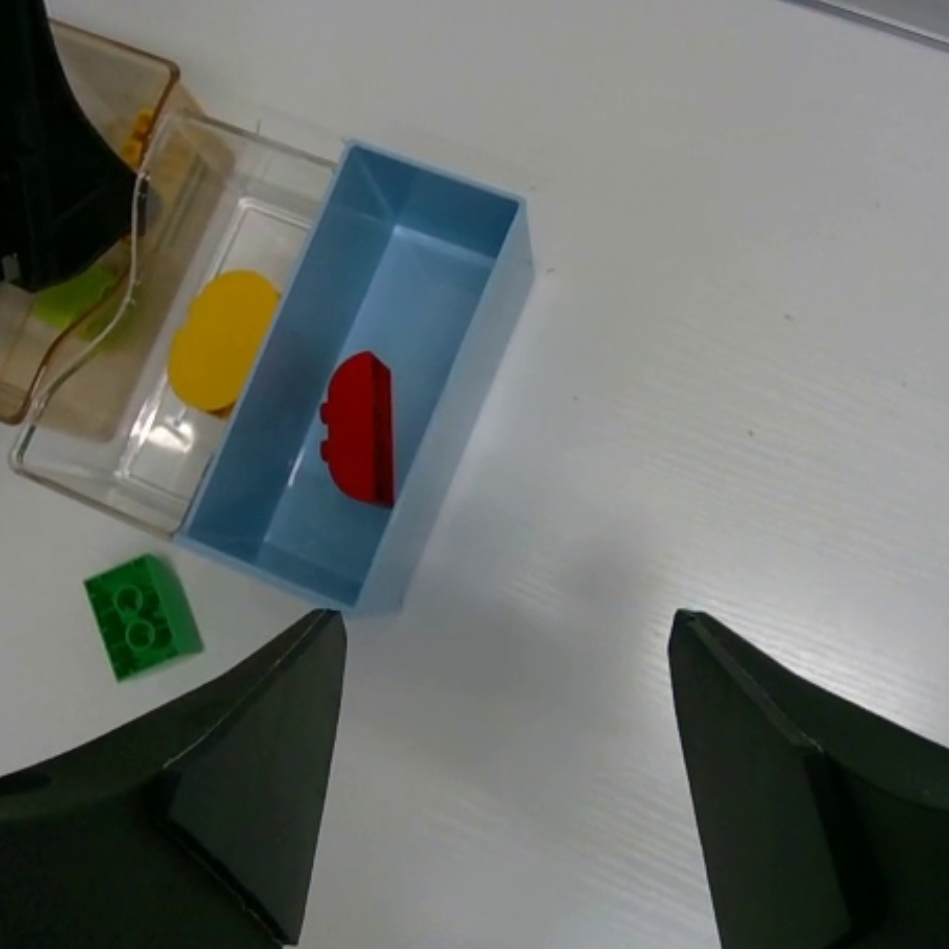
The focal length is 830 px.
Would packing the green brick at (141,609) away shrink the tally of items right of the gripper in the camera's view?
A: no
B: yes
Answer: A
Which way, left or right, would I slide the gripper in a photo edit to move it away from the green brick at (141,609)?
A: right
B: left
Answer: A
